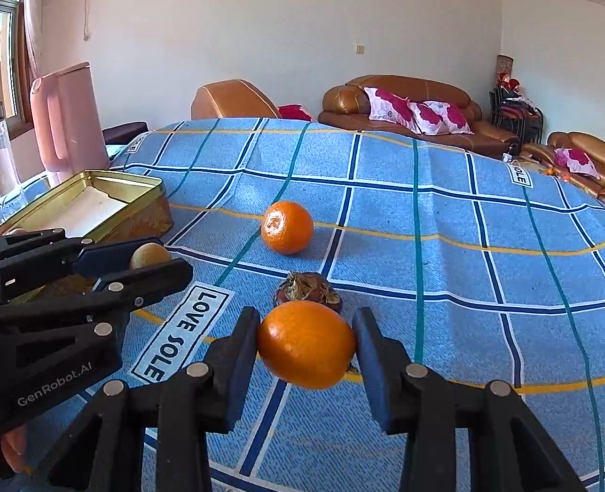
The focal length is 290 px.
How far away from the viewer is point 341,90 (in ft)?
7.60

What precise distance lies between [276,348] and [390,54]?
3.23 meters

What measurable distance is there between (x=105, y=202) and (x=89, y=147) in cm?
17.8

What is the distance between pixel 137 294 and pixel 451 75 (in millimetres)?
3890

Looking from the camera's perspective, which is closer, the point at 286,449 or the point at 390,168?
the point at 286,449

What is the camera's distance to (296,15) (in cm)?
196.3

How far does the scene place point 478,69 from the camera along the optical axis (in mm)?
2821

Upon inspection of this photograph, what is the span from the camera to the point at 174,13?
5.238 feet

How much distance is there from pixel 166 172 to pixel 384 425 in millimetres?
431

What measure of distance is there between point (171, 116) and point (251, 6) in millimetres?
1197

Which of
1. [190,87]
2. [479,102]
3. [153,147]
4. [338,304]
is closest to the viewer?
[338,304]

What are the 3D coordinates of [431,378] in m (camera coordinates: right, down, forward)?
(0.037, 0.038, 0.071)

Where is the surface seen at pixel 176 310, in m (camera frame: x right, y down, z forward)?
(-0.094, 0.049, 0.198)

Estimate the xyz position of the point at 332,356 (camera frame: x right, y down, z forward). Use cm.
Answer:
(1.1, 4.0, 9.9)

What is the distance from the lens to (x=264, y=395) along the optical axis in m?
0.15

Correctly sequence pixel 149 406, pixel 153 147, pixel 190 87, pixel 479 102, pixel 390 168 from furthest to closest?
pixel 479 102, pixel 190 87, pixel 153 147, pixel 390 168, pixel 149 406

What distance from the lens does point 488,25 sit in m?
2.45

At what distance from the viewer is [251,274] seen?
23.3 centimetres

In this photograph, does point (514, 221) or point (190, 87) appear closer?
point (514, 221)

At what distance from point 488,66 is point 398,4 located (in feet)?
5.81

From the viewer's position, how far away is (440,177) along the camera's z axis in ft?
1.03

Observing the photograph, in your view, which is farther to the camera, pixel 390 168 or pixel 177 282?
pixel 390 168

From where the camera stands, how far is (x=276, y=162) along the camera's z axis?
1.205 feet
